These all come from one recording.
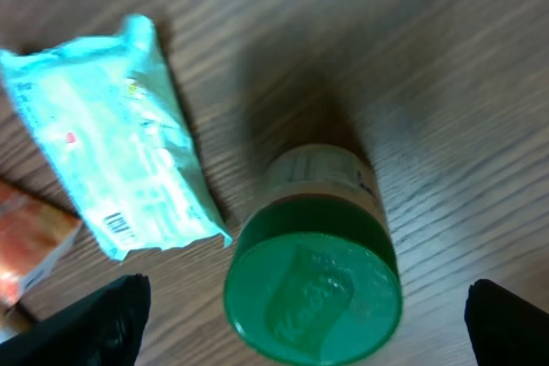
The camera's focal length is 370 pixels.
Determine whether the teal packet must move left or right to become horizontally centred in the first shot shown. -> right
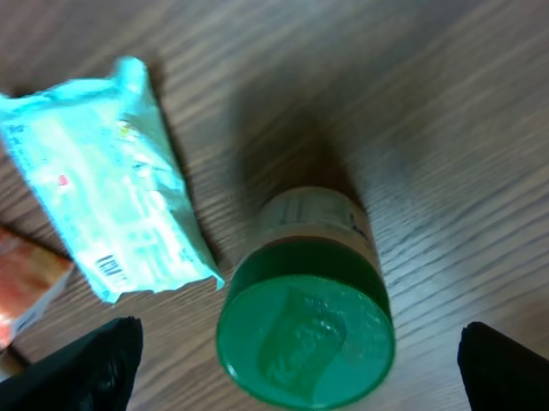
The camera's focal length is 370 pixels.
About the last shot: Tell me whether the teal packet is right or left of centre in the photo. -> left
